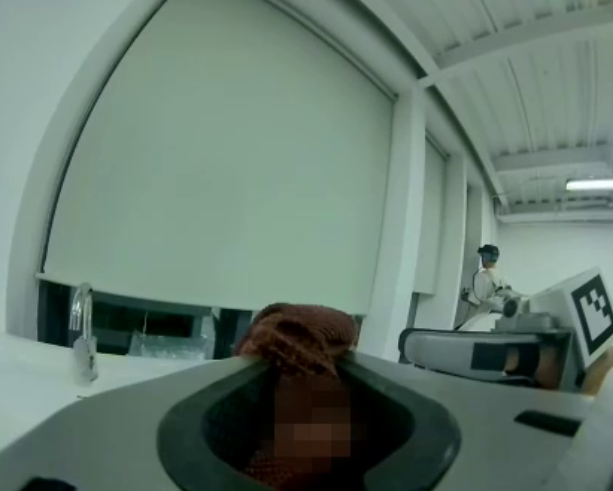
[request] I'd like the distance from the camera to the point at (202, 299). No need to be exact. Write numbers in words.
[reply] Seventy-seven centimetres.
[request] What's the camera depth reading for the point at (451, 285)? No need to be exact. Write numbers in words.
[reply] One hundred ninety centimetres.
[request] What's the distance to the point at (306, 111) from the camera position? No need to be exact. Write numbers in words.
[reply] One hundred three centimetres.
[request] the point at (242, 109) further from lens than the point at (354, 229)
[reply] No.
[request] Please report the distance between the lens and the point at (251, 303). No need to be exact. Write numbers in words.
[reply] Eighty-nine centimetres.
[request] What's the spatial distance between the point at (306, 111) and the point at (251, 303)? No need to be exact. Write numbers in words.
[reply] Ninety-five centimetres.
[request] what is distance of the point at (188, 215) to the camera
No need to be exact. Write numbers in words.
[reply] Seventy-three centimetres.
